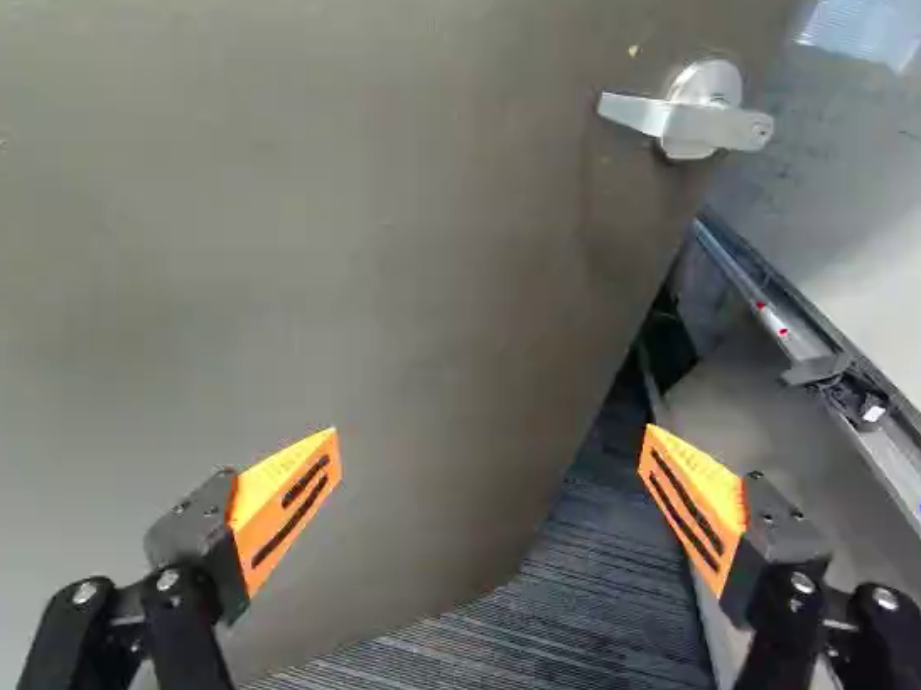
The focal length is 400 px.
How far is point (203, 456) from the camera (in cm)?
38.1
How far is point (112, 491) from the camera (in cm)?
36.3
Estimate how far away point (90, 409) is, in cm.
30.8
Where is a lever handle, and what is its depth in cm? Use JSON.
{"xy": [704, 115], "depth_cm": 30.3}
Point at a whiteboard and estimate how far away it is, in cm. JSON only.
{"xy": [913, 125], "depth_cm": 67.0}
